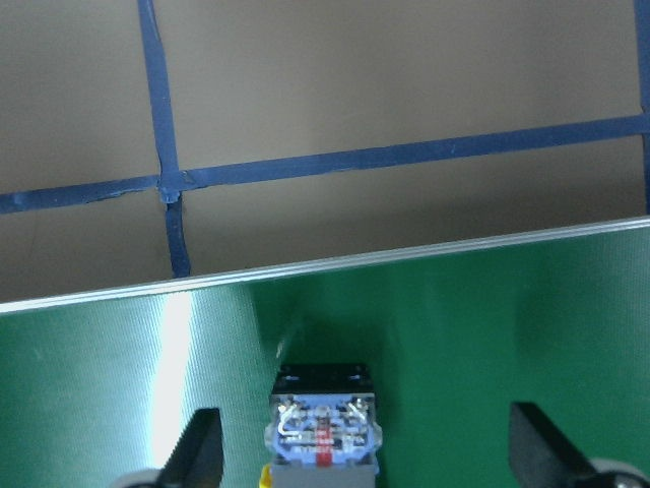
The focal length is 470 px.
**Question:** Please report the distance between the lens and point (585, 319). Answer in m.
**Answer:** around 0.176 m

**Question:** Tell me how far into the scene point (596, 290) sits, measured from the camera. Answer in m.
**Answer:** around 0.175 m

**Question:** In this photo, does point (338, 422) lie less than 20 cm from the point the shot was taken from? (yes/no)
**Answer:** yes

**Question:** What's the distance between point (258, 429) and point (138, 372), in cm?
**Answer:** around 5.0 cm

